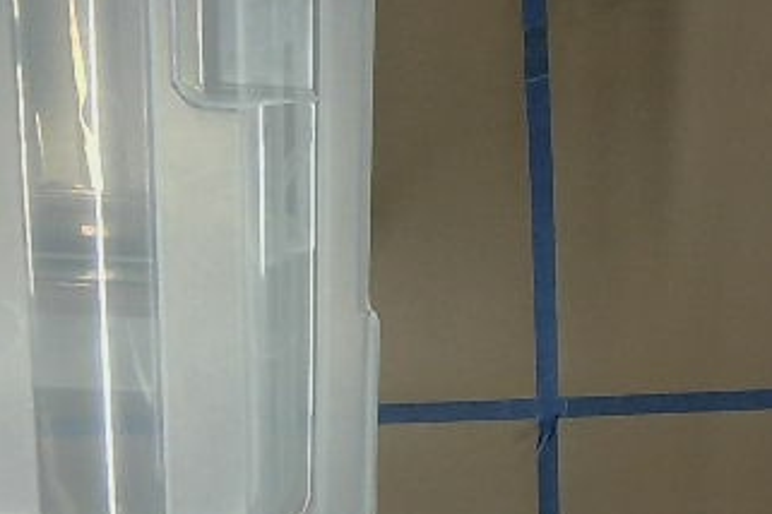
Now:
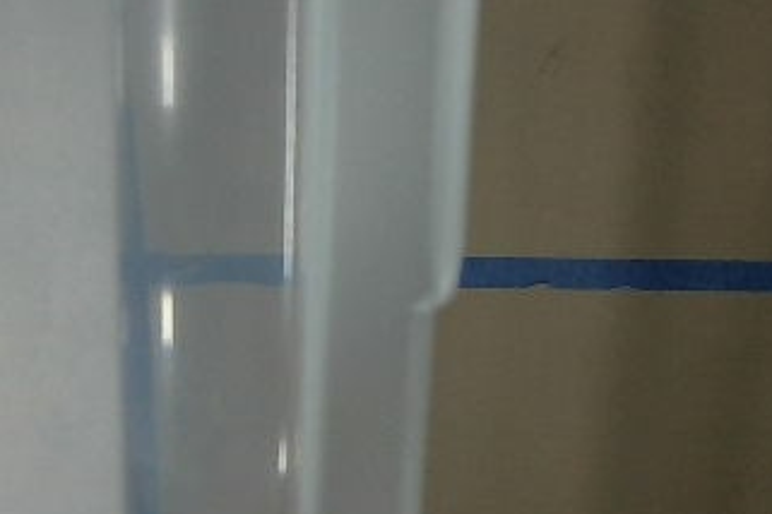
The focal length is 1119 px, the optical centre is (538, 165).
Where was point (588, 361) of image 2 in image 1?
out of view
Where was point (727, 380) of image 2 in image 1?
out of view
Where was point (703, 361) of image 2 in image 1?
out of view
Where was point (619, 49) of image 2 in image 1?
out of view
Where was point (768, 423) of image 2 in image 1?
out of view
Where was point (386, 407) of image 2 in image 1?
out of view
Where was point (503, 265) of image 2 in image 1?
out of view
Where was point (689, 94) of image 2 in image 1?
out of view
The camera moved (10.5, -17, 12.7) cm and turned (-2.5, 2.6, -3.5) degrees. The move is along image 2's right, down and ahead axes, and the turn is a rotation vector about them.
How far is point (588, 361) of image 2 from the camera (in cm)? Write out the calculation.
In image 1: out of view, so can't triangulate
Depth by eye ≈ 34.0 cm
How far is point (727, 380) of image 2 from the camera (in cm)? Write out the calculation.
In image 1: out of view, so can't triangulate
Depth by eye ≈ 34.4 cm
